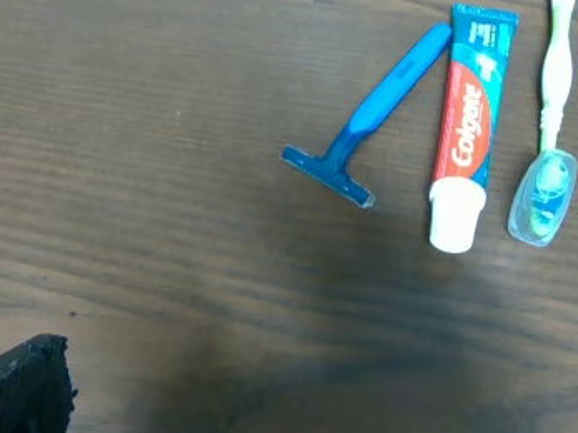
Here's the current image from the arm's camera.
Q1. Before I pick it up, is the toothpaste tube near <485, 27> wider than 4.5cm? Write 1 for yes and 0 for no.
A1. 0

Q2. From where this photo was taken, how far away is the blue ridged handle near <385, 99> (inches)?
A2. 9.4in.

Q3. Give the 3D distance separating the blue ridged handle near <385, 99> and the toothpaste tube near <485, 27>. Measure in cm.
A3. 7.5cm.

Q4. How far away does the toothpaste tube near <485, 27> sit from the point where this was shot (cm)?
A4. 27.1cm.

